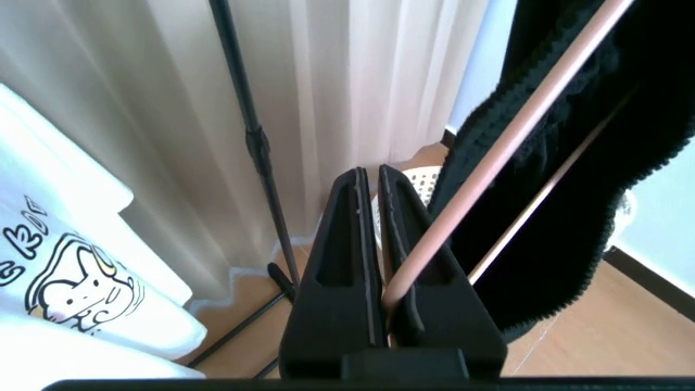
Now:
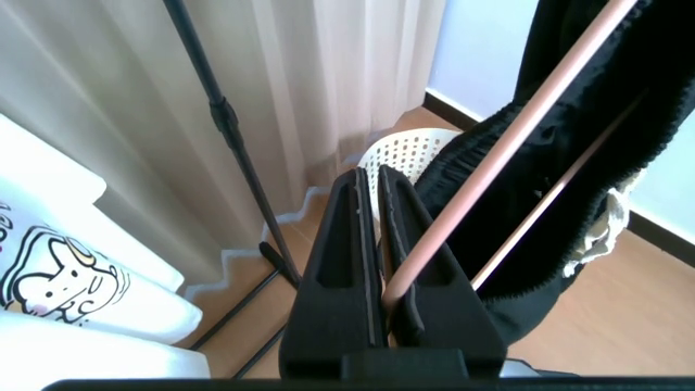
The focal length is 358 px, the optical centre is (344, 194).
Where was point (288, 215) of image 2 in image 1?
[299, 239]
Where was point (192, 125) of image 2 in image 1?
[221, 145]
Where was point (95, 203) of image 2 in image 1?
[120, 213]
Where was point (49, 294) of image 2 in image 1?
[69, 302]
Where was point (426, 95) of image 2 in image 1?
[445, 131]
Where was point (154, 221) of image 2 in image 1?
[172, 234]
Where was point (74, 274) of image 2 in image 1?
[95, 283]
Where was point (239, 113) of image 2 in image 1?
[265, 137]
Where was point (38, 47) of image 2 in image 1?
[92, 64]
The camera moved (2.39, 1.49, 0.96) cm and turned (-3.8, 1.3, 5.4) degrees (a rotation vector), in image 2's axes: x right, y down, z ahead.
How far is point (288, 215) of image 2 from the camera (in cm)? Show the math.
In image 1: (299, 239)
Lens distortion: small
Without the rotation = (299, 239) rotated by (3.8, -1.3, -5.4) degrees = (294, 220)
Shift in x = 294 - 288 = 6 px, too small to triangulate
Depth by eye ~ 134.0 cm
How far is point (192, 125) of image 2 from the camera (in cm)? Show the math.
In image 1: (221, 145)
Lens distortion: small
Without the rotation = (221, 145) rotated by (3.8, -1.3, -5.4) degrees = (205, 133)
Shift in x = 205 - 192 = 13 px
Pixels from centre = 205 - 344 = -139 px
Depth = (focal length * move right - pixels from centre * move ahead) / shift = (358 * 2.39 - (-139) * 0.96) / 13 = (855.62 - (-133.44)) / 13 = 989.06 / 13 = 76.1 cm
